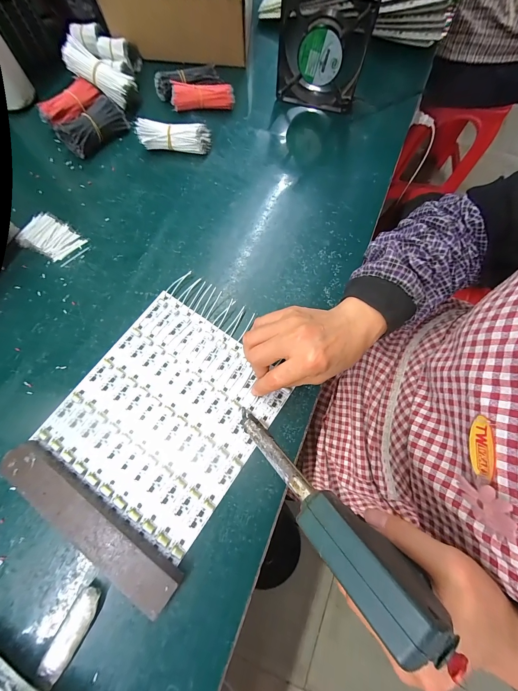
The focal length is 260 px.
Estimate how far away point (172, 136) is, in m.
0.366
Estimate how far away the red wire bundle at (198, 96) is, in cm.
40.8
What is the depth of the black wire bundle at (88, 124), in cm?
38.4
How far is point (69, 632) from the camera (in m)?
0.215
